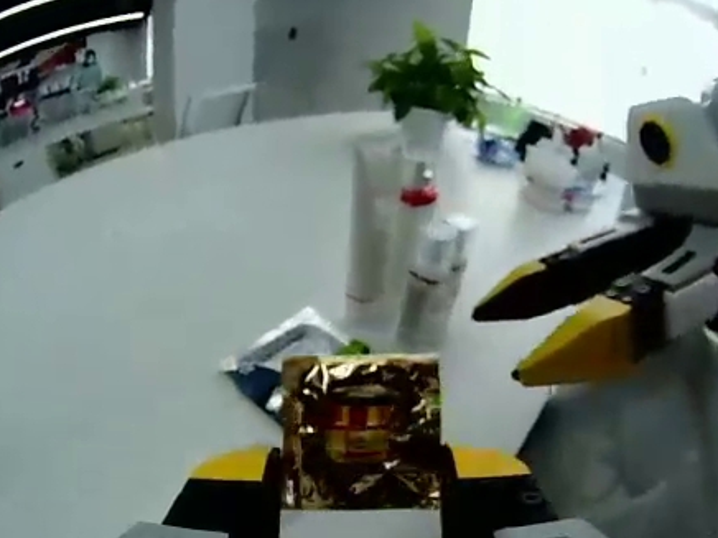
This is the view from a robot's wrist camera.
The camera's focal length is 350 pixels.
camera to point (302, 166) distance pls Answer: That's 76.4cm.
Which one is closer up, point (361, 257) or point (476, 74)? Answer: Point (361, 257).
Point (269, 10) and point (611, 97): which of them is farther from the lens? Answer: Point (269, 10) is farther.
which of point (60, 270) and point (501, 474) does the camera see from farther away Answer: It's point (60, 270).
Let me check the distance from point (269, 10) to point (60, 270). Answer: roughly 333.9cm
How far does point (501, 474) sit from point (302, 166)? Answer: Somewhere around 76.4cm.
